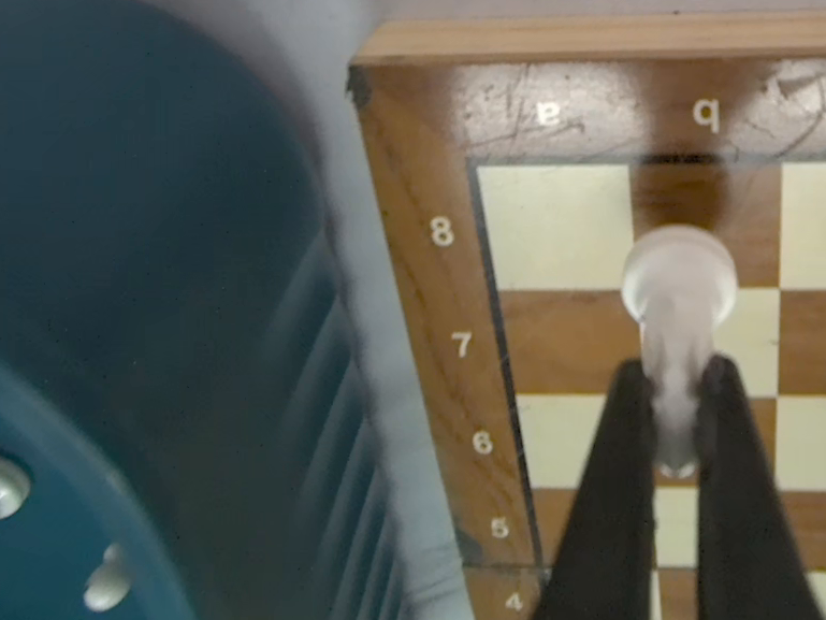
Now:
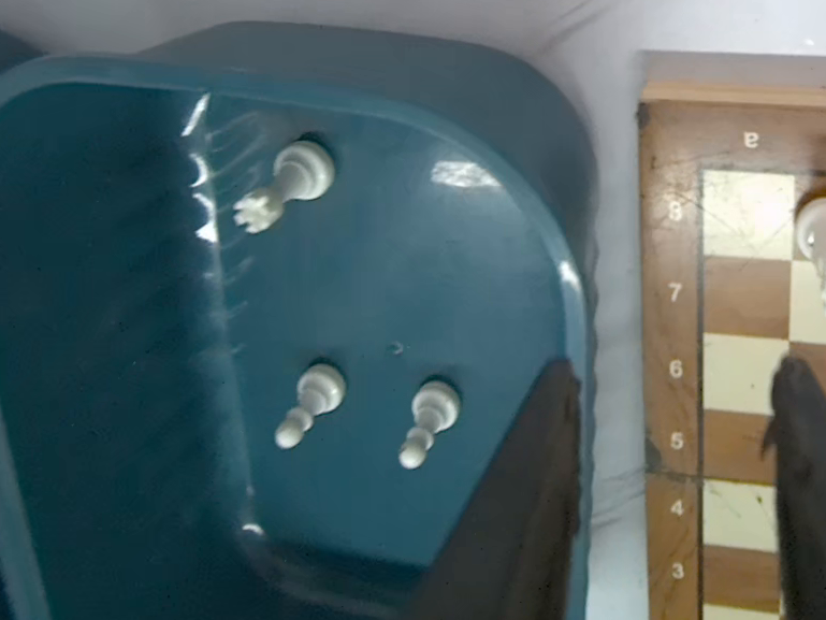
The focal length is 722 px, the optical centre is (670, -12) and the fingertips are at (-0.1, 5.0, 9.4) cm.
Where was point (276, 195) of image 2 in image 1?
out of view
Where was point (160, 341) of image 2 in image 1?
out of view
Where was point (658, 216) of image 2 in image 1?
[415, 240]
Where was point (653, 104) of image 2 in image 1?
[377, 69]
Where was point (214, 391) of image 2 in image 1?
out of view
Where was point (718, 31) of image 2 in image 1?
out of view
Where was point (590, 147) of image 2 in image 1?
[303, 135]
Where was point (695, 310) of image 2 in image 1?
[497, 365]
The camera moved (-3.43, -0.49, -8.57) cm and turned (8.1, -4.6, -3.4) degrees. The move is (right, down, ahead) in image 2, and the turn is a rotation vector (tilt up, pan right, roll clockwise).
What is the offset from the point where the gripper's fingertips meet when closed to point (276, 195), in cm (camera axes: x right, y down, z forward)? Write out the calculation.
Match in image 1: out of view, so can't triangulate
Depth ≈ 21.4 cm
Right of the camera ≈ -11.7 cm
Down from the camera ≈ 5.7 cm
Offset = (right, down, depth) − fingertips = (-11.7, 5.7, 21.4) − (-0.1, 5.0, 9.4) = (-11.6, 0.7, 12.0) cm
If I closed now, would that point be between the fingertips? no
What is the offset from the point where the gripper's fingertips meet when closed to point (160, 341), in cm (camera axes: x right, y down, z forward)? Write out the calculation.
Match in image 1: out of view, so can't triangulate
Depth ≈ 23.9 cm
Right of the camera ≈ -16.9 cm
Down from the camera ≈ 11.0 cm
Offset = (right, down, depth) − fingertips = (-16.9, 11.0, 23.9) − (-0.1, 5.0, 9.4) = (-16.8, 6.0, 14.5) cm
If I closed now, would that point be between the fingertips? no
